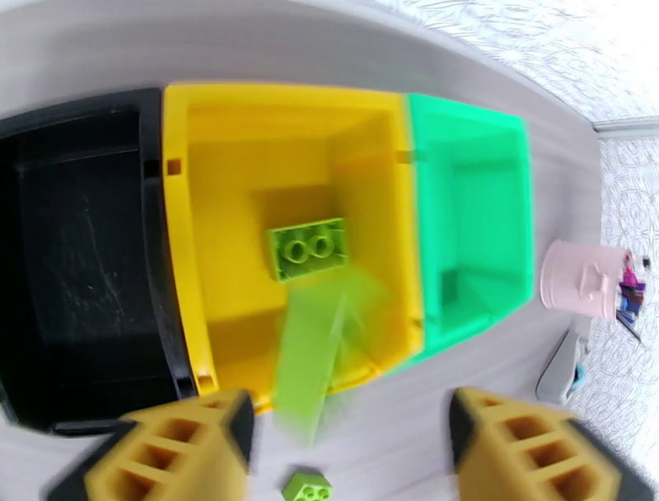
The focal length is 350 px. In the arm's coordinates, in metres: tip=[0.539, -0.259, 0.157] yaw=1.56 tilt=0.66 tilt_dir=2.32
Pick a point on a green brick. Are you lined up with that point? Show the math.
Green brick: at (305, 488)
Where the gripper would land if it went straight down: (236, 312)
Offset right in the image: about 0.039 m
Offset up in the image: about -0.158 m
Image right, in the arm's axes = (cos(yaw), sin(yaw)) = (cos(1.56), sin(1.56)) = (0.011, 1.000)
Image up, in the arm's axes = (-sin(yaw), cos(yaw)) = (-1.000, 0.011)
Move = offset right * image right + offset up * image up = 0.039 * (0.011, 1.000) + (-0.158) * (-1.000, 0.011) = (0.158, 0.037) m
Goal = tip + move = (0.539, -0.259) + (0.158, 0.037) = (0.697, -0.222) m
Length of the move = sqrt(0.158^2 + 0.037^2) = 0.162 m
Lined up (within 0.02 m)? 0.162 >= 0.02, so no
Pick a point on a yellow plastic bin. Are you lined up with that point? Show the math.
Yellow plastic bin: at (259, 159)
Where the gripper would land if it went straight down: (236, 312)
Offset right in the image: about 0.015 m
Offset up in the image: about 0.096 m
Image right, in the arm's axes = (cos(yaw), sin(yaw)) = (cos(1.56), sin(1.56)) = (0.011, 1.000)
Image up, in the arm's axes = (-sin(yaw), cos(yaw)) = (-1.000, 0.011)
Move = offset right * image right + offset up * image up = 0.015 * (0.011, 1.000) + 0.096 * (-1.000, 0.011) = (-0.096, 0.016) m
Goal = tip + move = (0.539, -0.259) + (-0.096, 0.016) = (0.443, -0.243) m
Length of the move = sqrt((-0.096)^2 + 0.016^2) = 0.097 m
Lined up (within 0.02 m)? 0.097 >= 0.02, so no
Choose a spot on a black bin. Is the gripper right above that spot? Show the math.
Black bin: at (92, 345)
Where the gripper would land if it went straight down: (236, 312)
Offset right in the image: about -0.100 m
Offset up in the image: about -0.019 m
Image right, in the arm's axes = (cos(yaw), sin(yaw)) = (cos(1.56), sin(1.56)) = (0.011, 1.000)
Image up, in the arm's axes = (-sin(yaw), cos(yaw)) = (-1.000, 0.011)
Move = offset right * image right + offset up * image up = -0.100 * (0.011, 1.000) + (-0.019) * (-1.000, 0.011) = (0.018, -0.100) m
Goal = tip + move = (0.539, -0.259) + (0.018, -0.100) = (0.557, -0.359) m
Length of the move = sqrt(0.018^2 + (-0.100)^2) = 0.102 m
Lined up (within 0.02 m)? 0.102 >= 0.02, so no
